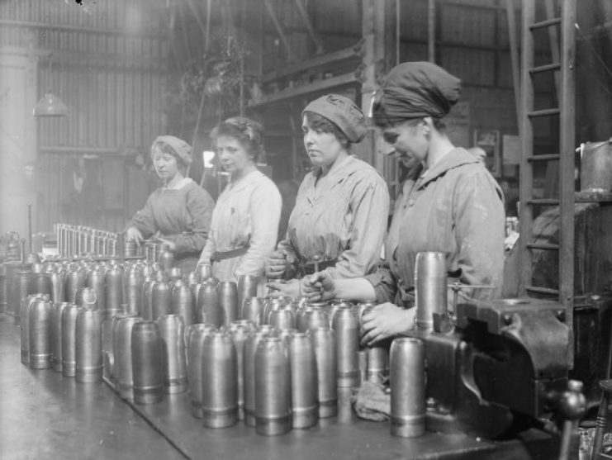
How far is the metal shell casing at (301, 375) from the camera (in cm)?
173.8
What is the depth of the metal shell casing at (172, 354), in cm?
207.4
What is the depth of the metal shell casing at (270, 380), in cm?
168.3
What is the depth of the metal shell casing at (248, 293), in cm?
288.7
